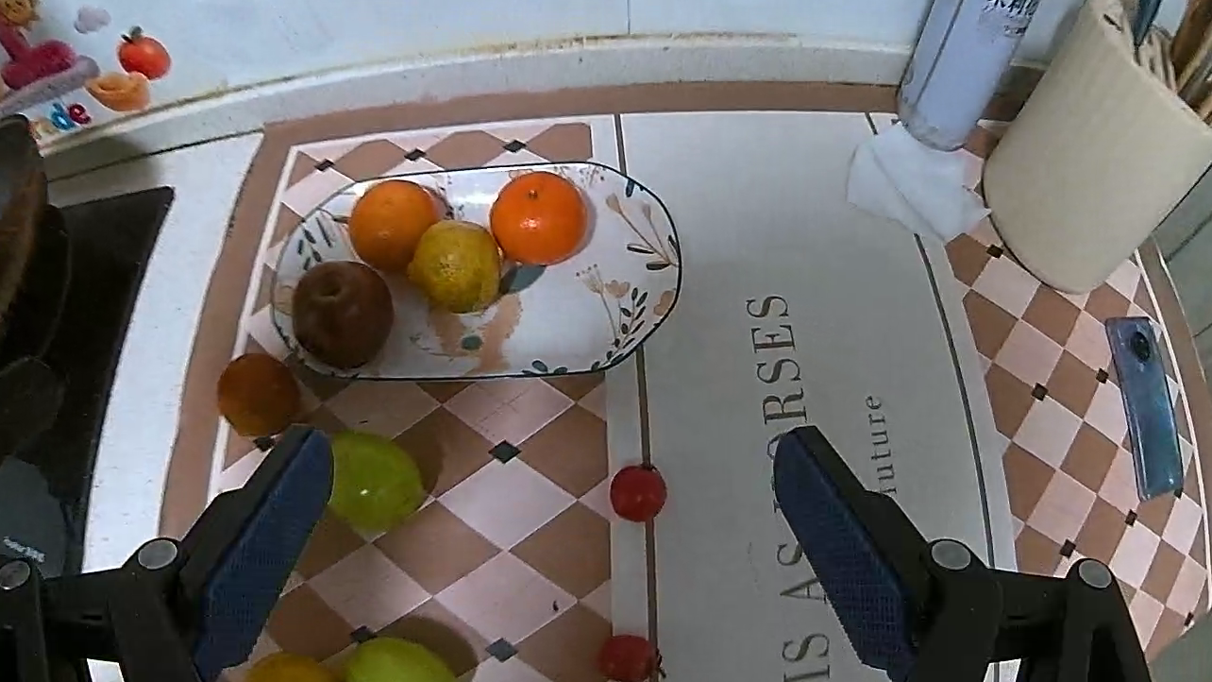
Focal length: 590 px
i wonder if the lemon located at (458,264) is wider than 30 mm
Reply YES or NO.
YES
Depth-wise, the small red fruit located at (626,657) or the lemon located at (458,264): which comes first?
The small red fruit
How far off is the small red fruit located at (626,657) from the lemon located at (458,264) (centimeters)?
23.8 cm
